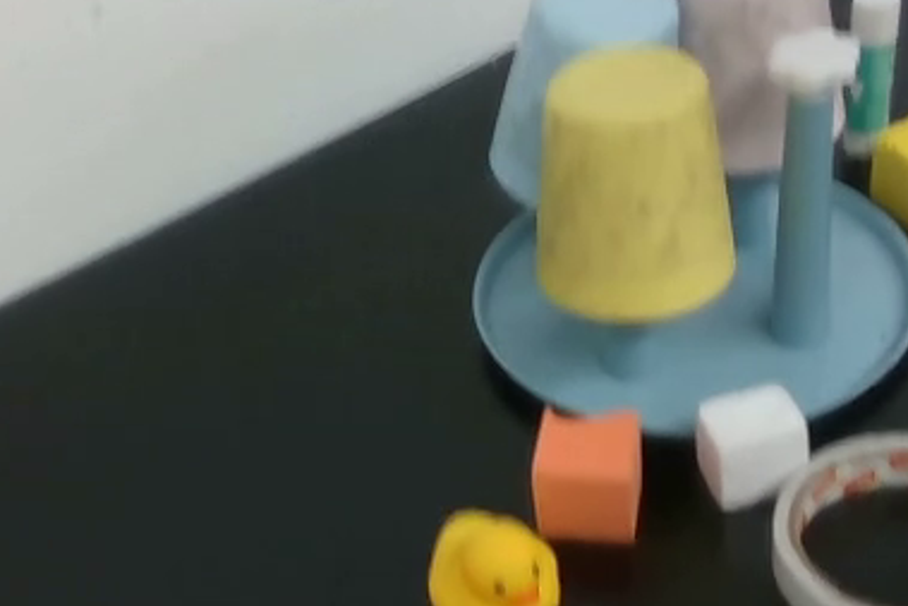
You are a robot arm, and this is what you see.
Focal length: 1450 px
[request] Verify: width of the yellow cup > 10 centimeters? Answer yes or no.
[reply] No.
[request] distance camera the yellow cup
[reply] ~54.4 centimeters.
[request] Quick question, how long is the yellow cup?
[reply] ~10.3 centimeters.
